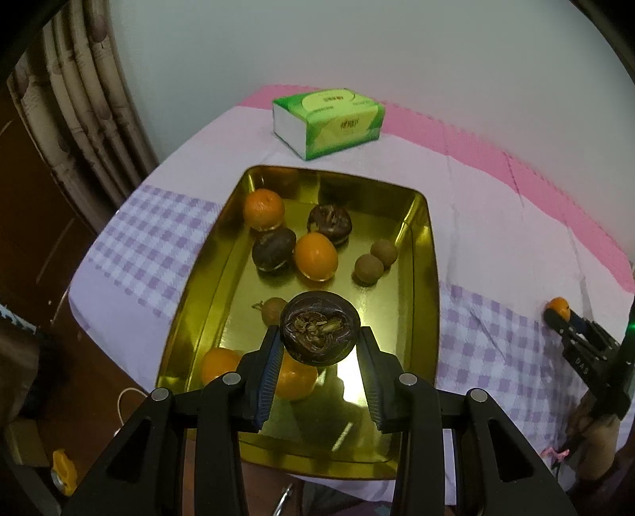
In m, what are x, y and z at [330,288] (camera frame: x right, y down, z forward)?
(0.010, 0.017, 0.212)

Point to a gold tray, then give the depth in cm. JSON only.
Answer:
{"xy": [420, 286], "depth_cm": 19.7}

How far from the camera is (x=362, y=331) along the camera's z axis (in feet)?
0.362

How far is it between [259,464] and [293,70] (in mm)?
652

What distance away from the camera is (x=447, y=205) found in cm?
27.5

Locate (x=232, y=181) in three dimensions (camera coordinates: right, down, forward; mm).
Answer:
(-107, -107, 277)

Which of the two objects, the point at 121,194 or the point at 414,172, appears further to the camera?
the point at 121,194

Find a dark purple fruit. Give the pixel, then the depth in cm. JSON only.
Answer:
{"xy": [320, 332], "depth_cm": 10.8}

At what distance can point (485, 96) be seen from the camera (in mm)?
309

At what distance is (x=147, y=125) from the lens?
0.694 m

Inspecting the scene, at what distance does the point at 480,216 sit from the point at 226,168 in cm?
34.7

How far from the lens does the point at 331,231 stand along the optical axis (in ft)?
0.712

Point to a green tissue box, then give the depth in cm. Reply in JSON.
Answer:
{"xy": [328, 121], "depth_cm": 26.1}

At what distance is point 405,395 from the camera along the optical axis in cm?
6.8

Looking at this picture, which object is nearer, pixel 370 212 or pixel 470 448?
pixel 470 448

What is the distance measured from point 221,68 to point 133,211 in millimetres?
496

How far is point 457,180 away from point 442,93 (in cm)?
23.5

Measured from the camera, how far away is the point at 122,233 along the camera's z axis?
236mm

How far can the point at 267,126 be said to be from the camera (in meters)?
0.348

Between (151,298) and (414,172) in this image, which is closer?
(151,298)
